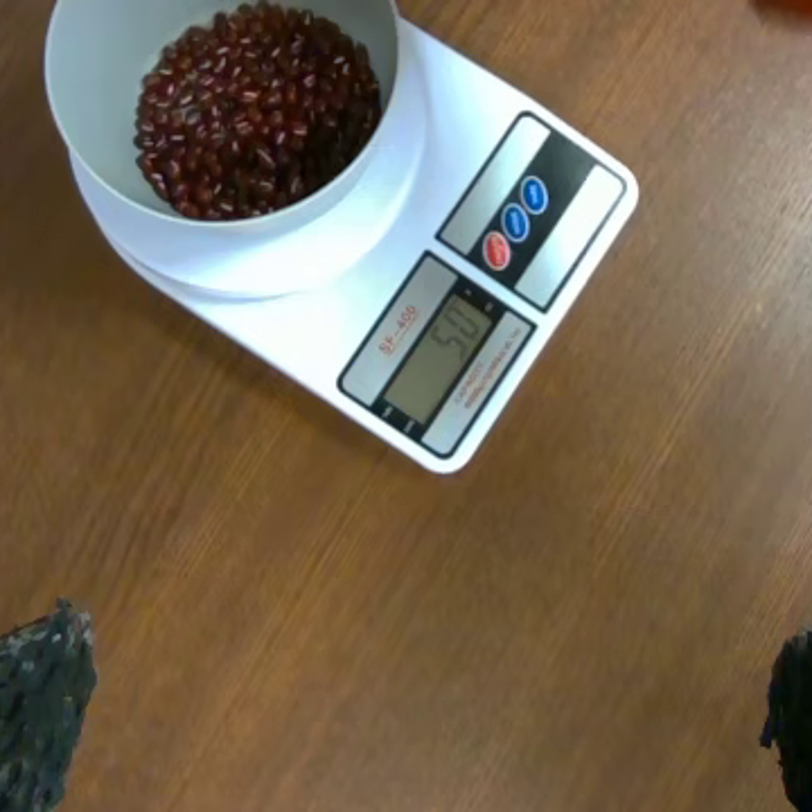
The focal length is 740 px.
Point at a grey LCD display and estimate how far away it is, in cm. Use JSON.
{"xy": [445, 350], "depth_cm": 30.0}
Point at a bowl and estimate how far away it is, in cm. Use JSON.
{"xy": [109, 34], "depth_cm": 27.1}
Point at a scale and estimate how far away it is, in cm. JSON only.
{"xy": [449, 258], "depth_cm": 30.2}
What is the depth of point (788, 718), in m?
0.096
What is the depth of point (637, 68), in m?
0.334
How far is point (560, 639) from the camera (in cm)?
30.6
